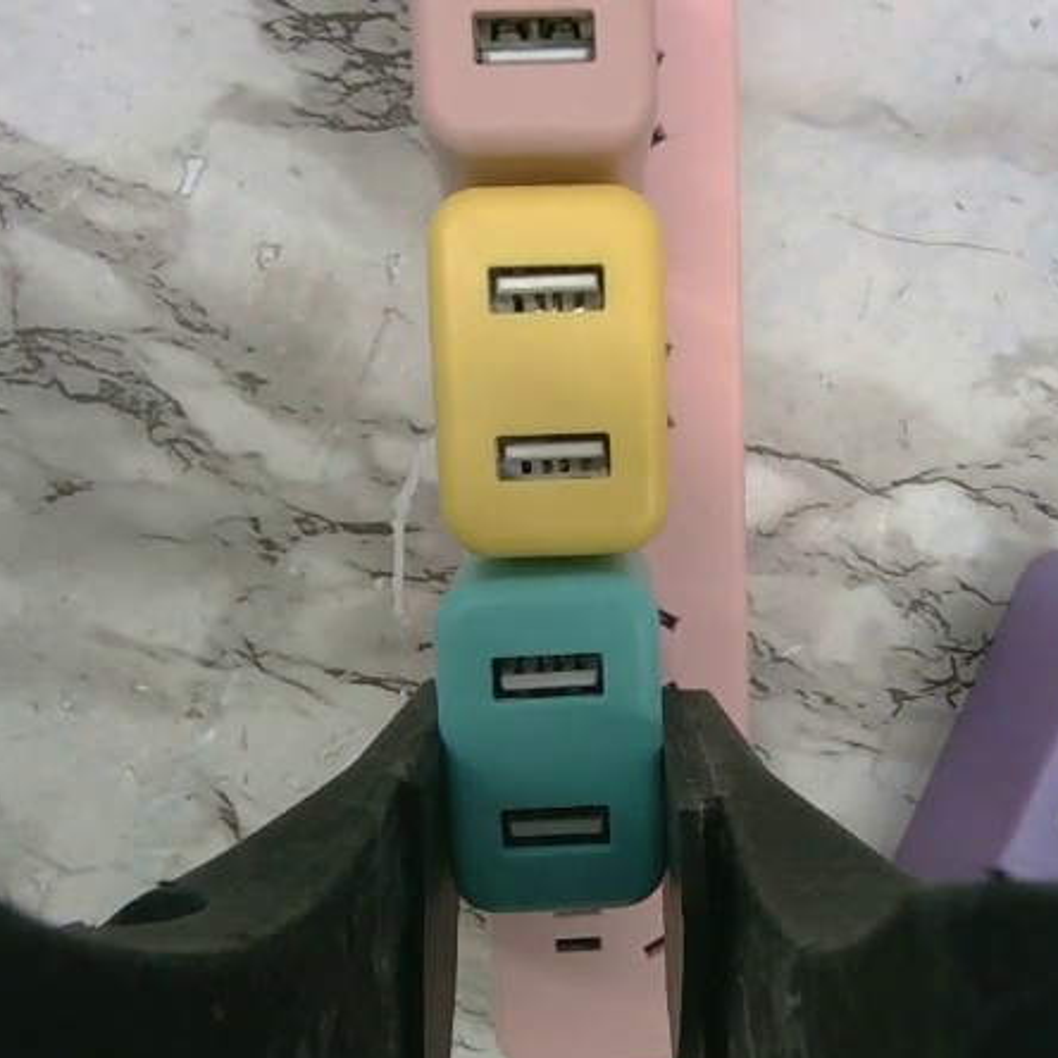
After a horizontal flip of the picture, which one should I tell a viewer is the rightmost, the pink power strip or the pink plug at (534,67)?

The pink plug

Sweeping your eyes across from the right edge, would the pink power strip be seen after or before the midpoint?

Before

Scrolling through this picture from its lower end, which of the pink power strip or the pink plug at (534,67) do you come across first?

The pink power strip

